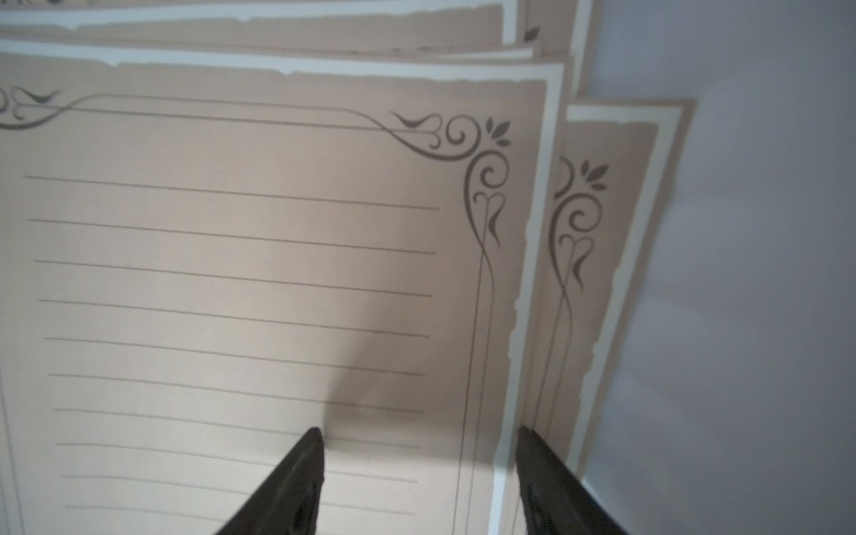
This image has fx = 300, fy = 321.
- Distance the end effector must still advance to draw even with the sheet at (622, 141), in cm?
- About 1.9cm.
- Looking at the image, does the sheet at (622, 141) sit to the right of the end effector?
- Yes.
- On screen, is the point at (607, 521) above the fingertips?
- No.
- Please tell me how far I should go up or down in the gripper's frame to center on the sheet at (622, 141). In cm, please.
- Up by 8.1cm.
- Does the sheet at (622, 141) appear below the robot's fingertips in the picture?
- No.
